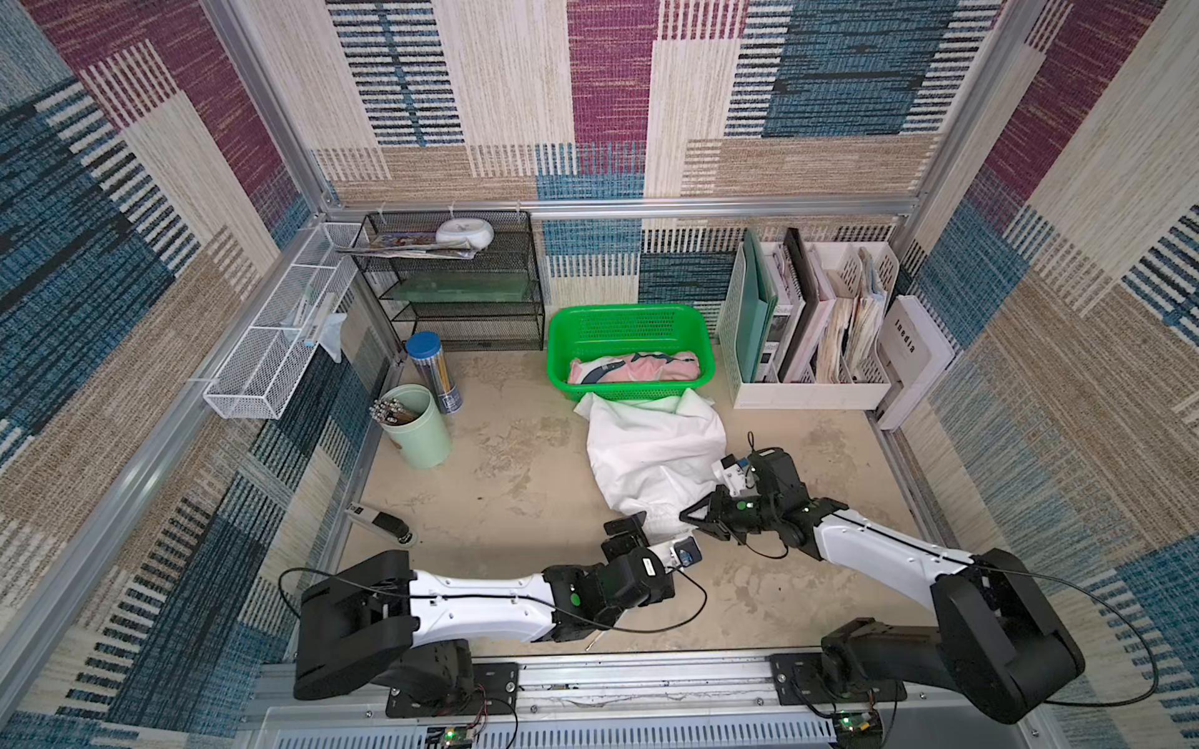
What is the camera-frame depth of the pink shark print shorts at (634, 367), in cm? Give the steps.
Edge pixels: (569, 370), (699, 364)
Actual size ≈ 29.6 cm
Apparent size = √((699 - 569)² + (370 - 364)²) = 130 px
Focal length ≈ 470 px
Depth = focal length × actual size / apparent size = 470 × 29.6 / 130 = 107.0 cm
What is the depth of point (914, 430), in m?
1.025
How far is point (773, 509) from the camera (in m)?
0.690
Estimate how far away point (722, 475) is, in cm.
84.0
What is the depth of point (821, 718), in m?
0.717
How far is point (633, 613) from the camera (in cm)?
82.3
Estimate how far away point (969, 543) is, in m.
0.874
